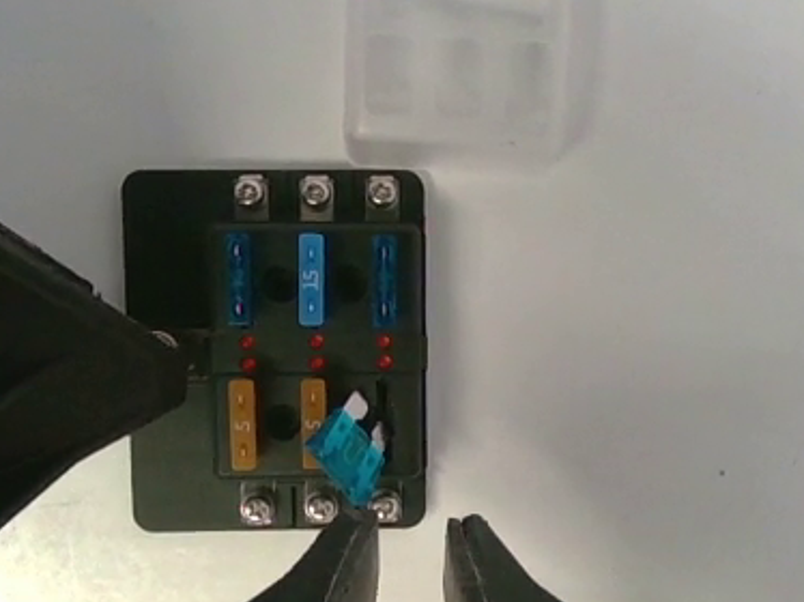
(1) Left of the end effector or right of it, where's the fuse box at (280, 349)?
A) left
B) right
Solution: A
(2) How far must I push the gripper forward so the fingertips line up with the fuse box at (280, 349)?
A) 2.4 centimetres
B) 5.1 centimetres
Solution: B
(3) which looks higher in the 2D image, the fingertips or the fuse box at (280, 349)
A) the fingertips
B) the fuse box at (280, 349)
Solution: B
